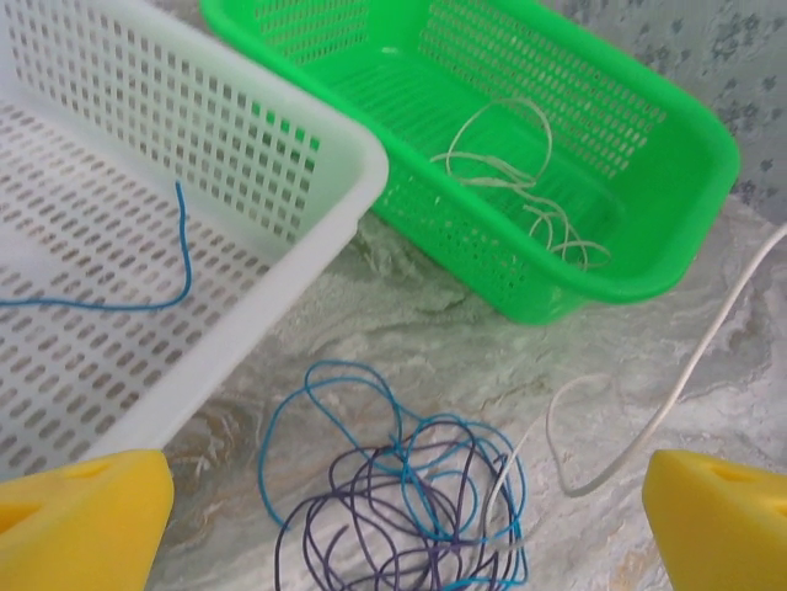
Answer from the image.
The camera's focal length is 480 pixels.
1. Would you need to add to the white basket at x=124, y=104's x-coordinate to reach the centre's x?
yes
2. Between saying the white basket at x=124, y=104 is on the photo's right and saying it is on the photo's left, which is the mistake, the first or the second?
the first
